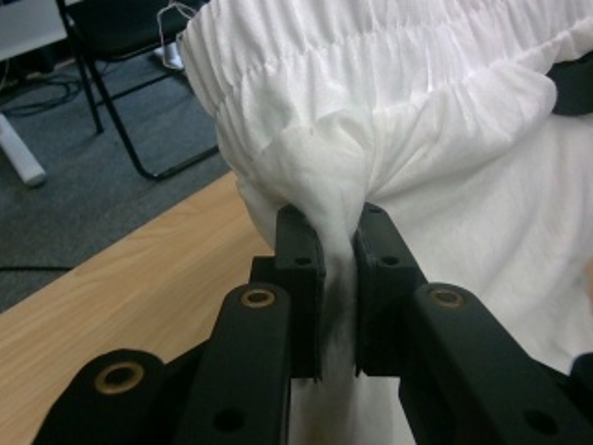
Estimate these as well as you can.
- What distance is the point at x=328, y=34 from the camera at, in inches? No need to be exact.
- Approx. 5 inches
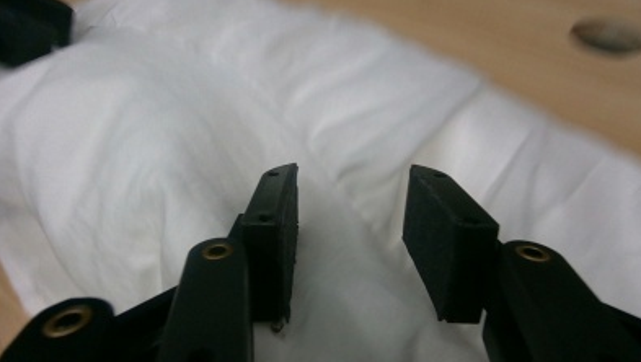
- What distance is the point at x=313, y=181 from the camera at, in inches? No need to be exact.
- Approx. 7 inches
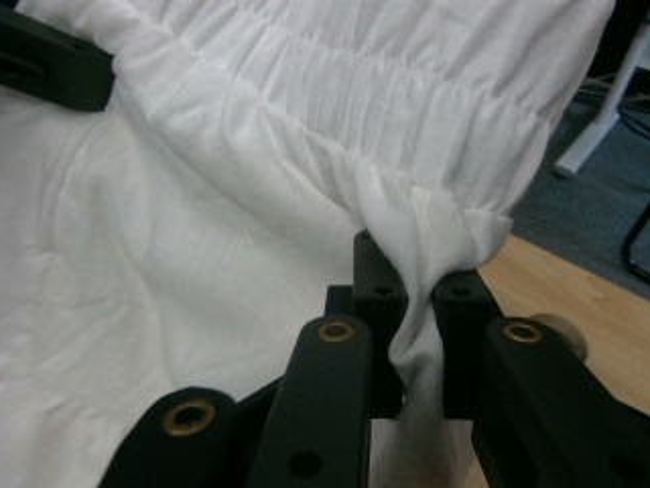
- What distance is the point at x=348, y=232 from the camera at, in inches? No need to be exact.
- Approx. 4 inches
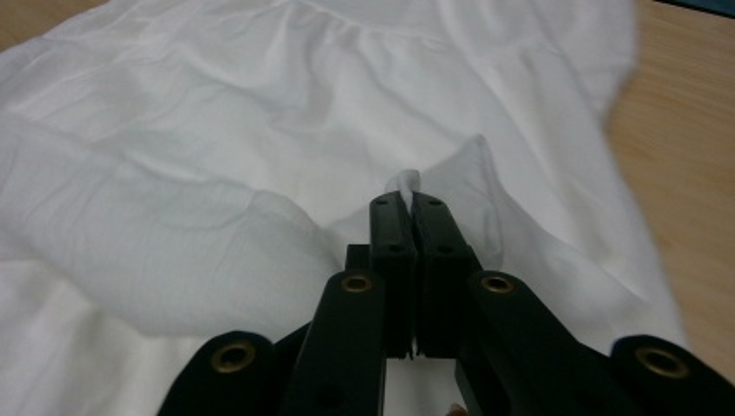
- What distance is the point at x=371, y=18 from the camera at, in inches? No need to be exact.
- Approx. 12 inches
